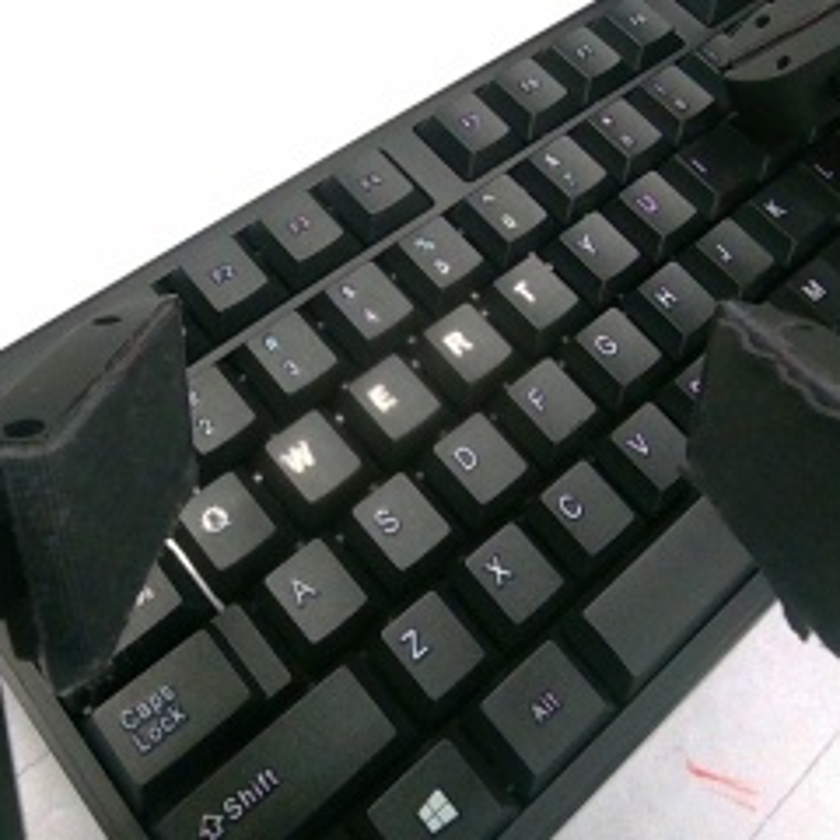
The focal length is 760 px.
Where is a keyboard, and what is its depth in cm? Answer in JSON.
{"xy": [456, 586], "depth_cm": 13.2}
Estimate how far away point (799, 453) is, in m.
0.085
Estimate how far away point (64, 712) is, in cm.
12.1
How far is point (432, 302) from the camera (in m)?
0.153
